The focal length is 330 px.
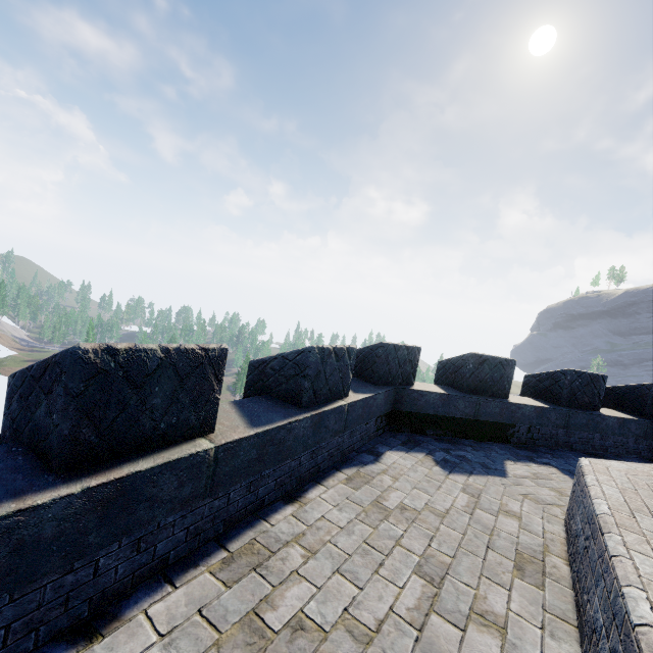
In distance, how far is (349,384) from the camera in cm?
570

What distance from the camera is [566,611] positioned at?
3225 millimetres

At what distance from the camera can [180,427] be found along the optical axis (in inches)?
118

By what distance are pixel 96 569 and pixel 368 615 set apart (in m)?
2.20

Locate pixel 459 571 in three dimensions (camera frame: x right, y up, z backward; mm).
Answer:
(1426, -2628, -3496)

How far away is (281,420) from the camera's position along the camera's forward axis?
13.3ft

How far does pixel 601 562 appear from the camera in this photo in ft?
9.23

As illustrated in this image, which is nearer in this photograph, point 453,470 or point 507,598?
point 507,598

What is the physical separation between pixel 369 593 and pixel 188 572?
166cm

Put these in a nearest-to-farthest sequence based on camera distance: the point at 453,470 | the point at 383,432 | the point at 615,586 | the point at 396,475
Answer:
the point at 615,586 → the point at 396,475 → the point at 453,470 → the point at 383,432

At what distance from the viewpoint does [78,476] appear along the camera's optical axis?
2.29 m

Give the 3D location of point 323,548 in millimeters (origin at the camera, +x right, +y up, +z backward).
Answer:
(-27, -2363, -3477)

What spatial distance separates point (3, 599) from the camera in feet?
6.31

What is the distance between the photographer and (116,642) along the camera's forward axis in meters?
2.24

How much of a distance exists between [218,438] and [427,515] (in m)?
3.09

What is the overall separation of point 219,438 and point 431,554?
273 cm

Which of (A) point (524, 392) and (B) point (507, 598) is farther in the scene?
(A) point (524, 392)

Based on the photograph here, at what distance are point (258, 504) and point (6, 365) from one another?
10781 centimetres

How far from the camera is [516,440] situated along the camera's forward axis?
823cm

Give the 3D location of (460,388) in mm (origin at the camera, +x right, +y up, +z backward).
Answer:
(3400, -1564, -8273)

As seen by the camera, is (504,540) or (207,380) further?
(504,540)

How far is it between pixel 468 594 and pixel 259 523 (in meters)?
2.23

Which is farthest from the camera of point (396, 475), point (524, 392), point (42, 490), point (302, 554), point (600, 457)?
point (524, 392)
